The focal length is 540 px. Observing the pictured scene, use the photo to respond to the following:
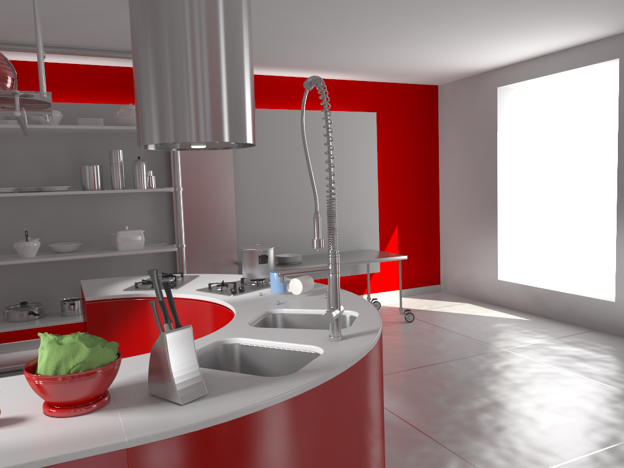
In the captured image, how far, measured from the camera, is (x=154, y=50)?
8.77ft

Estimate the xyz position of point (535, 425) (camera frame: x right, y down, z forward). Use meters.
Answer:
(1.29, 1.10, 3.11)

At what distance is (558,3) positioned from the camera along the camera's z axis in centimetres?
372

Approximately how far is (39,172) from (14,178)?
20 cm

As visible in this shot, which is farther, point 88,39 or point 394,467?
point 88,39

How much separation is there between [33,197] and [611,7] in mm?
4760

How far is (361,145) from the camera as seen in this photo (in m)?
5.97

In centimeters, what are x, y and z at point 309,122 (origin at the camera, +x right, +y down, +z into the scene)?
(-3, -117, 568)

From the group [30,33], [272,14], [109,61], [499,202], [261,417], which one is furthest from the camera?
[499,202]

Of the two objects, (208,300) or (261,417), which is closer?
(261,417)

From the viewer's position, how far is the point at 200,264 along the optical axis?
522cm

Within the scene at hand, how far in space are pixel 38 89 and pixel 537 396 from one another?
4768 millimetres

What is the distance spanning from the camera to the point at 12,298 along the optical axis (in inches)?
182

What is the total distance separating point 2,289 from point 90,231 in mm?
842

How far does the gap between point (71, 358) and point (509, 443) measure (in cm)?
244

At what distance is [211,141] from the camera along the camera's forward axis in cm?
271

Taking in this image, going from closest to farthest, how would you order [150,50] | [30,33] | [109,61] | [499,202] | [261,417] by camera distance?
[261,417]
[150,50]
[30,33]
[109,61]
[499,202]

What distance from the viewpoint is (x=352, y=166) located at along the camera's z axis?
19.5 feet

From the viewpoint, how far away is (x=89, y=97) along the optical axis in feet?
16.5

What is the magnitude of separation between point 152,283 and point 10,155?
96.8 inches

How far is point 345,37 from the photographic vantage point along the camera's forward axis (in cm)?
438

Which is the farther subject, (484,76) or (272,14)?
(484,76)

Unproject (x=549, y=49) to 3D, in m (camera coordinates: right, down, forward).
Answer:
(2.20, -1.72, 5.01)
